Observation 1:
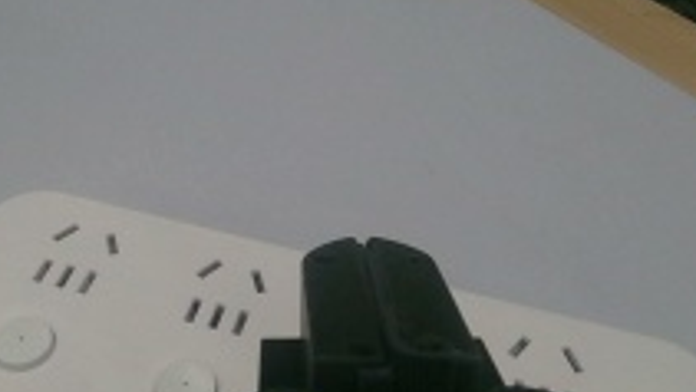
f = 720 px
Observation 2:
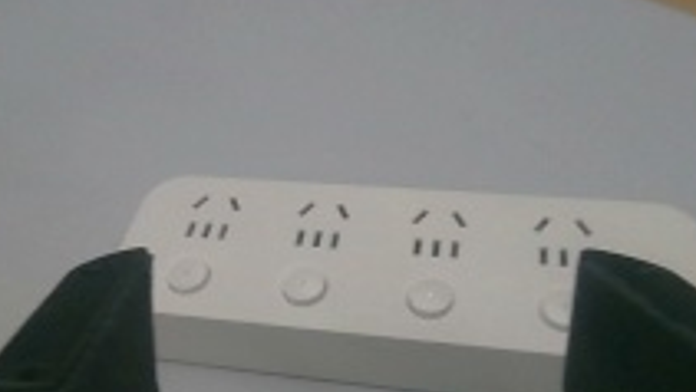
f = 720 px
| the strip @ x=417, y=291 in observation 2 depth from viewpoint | 23.7 cm |
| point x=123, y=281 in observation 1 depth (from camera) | 18.3 cm |
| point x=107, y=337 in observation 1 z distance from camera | 17.1 cm |
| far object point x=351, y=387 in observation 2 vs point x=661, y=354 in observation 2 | Point x=351, y=387 in observation 2 |
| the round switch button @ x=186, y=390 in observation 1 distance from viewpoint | 16.2 cm |
